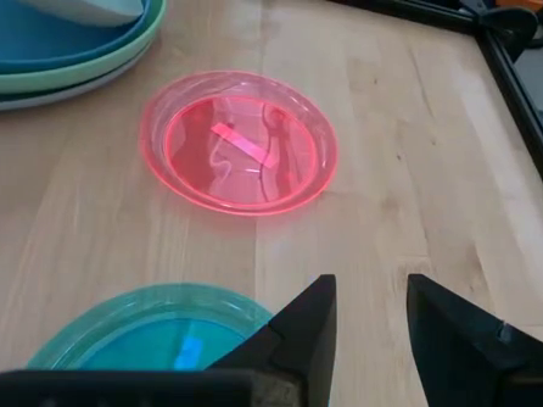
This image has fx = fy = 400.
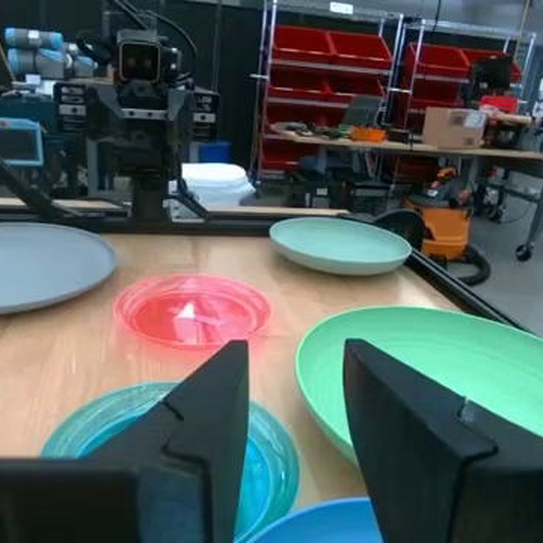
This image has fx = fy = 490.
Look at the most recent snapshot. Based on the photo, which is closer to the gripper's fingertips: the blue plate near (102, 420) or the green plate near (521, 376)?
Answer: The blue plate.
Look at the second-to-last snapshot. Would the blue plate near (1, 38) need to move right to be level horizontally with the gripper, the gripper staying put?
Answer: Yes.
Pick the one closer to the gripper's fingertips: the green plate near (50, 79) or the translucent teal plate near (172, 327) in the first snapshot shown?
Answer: The translucent teal plate.
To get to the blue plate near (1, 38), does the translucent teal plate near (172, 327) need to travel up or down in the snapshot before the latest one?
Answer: Up.
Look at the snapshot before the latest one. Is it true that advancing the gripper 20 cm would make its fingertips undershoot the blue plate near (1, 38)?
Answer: Yes.
